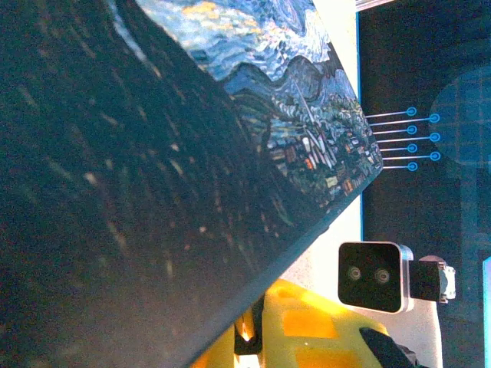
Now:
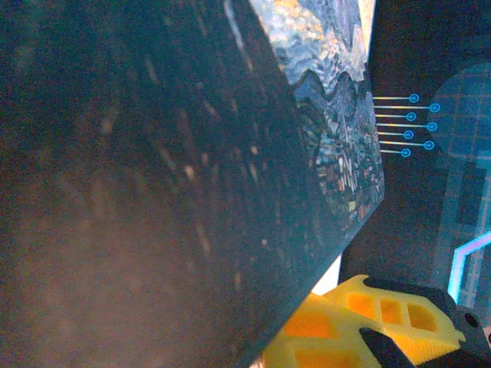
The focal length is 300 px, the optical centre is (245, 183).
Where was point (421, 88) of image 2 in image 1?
[418, 102]
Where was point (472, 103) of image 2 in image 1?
[473, 109]
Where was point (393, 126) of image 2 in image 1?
[395, 141]
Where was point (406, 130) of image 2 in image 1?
[409, 144]
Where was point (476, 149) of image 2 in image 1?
[485, 154]
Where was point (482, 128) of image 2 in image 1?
[488, 132]
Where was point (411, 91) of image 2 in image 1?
[408, 105]
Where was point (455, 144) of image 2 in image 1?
[462, 152]
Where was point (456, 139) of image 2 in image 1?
[462, 147]
